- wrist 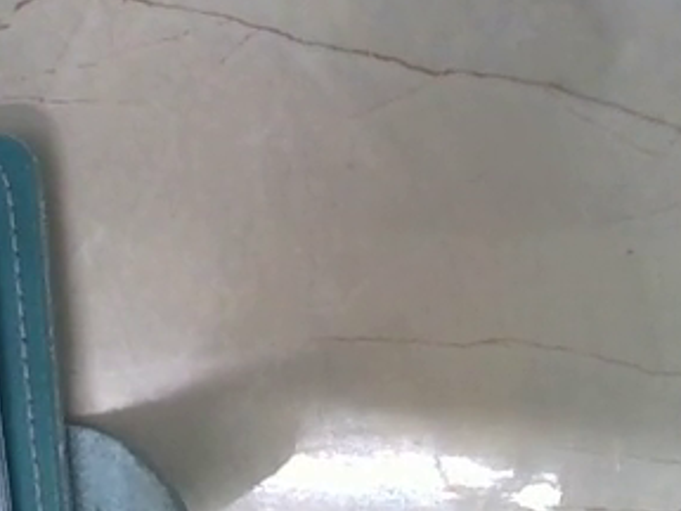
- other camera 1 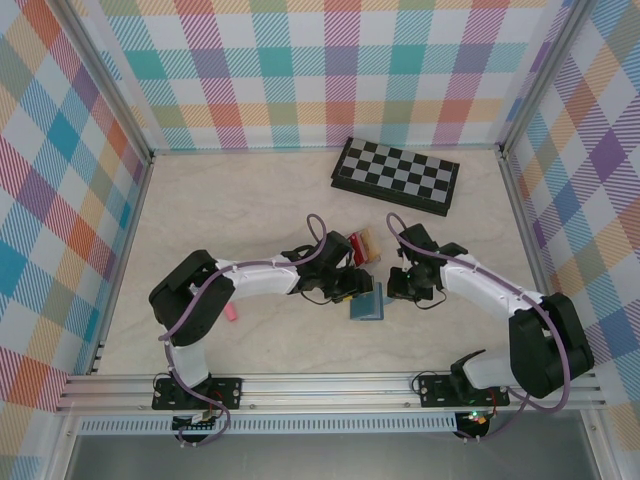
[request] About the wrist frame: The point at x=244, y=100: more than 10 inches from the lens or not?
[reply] no
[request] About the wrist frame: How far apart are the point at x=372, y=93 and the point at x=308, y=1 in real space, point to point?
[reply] 0.5 inches
